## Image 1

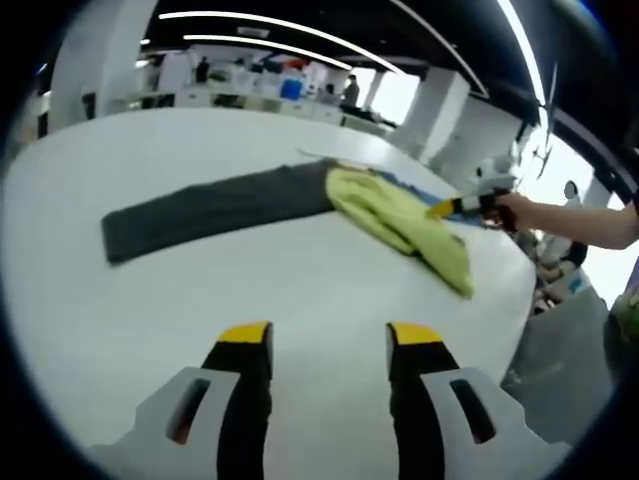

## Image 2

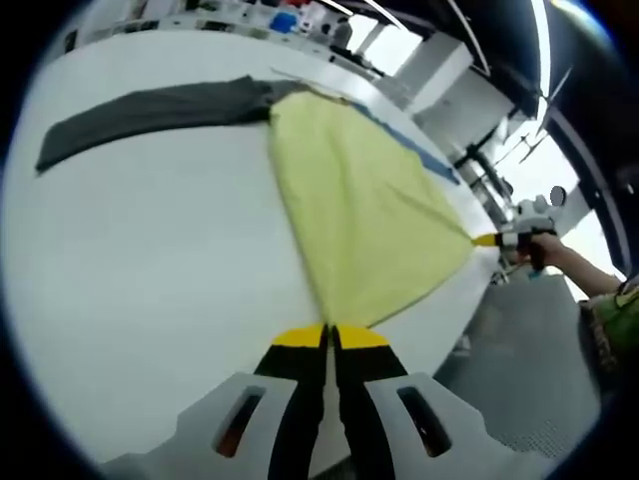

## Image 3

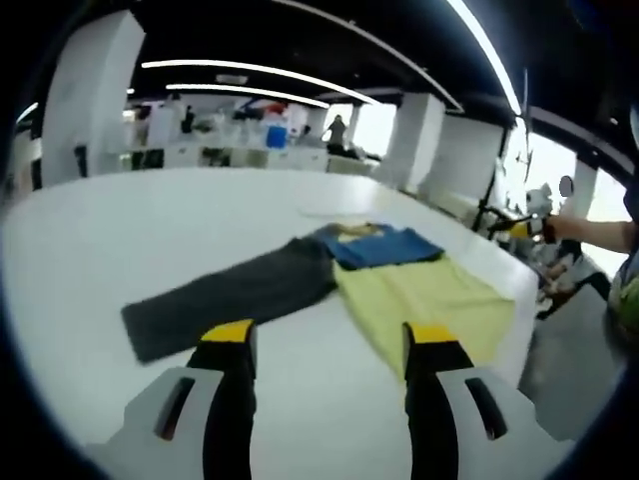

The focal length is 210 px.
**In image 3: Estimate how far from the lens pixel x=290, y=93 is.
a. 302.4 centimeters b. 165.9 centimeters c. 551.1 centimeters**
c

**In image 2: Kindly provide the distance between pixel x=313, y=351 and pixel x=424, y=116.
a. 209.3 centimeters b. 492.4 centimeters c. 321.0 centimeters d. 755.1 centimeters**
b

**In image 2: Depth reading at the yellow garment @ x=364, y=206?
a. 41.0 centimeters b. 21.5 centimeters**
b

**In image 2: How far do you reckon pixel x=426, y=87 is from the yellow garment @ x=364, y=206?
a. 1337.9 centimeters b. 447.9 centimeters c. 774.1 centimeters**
b

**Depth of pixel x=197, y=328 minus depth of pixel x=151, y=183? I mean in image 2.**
-2.3 centimeters.

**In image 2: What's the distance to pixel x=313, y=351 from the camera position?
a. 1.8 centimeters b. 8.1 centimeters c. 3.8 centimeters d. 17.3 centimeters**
b

